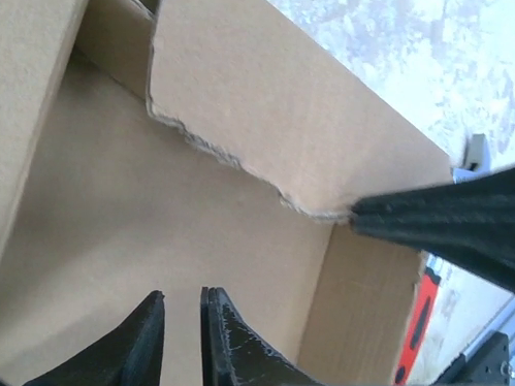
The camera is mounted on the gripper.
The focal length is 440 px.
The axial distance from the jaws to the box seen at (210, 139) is 20 millimeters.
